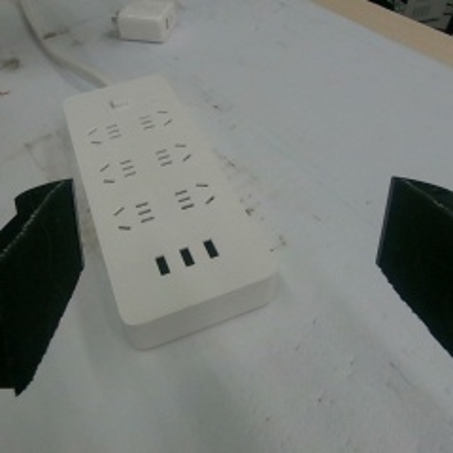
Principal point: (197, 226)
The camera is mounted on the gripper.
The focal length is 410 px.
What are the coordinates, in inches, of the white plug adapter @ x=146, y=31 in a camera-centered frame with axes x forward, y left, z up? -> (16.9, 2.1, 8.1)
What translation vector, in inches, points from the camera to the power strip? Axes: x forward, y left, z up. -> (8.7, 0.2, -0.7)
